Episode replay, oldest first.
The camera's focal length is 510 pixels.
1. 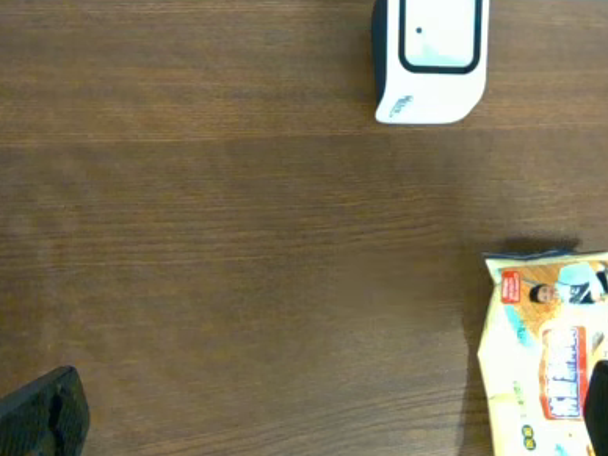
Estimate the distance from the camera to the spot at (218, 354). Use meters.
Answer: 0.427 metres
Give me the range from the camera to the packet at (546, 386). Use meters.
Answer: 0.435 metres
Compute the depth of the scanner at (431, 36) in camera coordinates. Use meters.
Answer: 0.409 metres
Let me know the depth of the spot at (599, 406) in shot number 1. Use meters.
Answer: 0.087 metres
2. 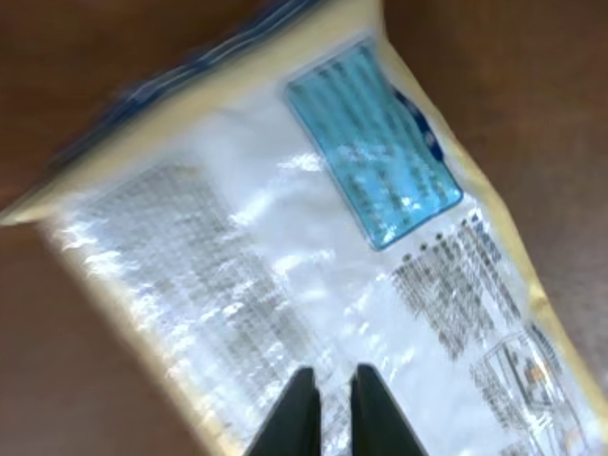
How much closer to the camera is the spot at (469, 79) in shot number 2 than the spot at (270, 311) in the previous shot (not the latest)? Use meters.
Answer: 0.256 metres
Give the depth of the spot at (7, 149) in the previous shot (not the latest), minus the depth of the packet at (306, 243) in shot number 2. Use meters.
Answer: 0.253 metres
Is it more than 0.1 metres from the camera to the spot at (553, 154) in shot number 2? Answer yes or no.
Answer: yes
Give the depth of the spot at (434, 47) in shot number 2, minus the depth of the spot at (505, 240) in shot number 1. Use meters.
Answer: -0.296 metres
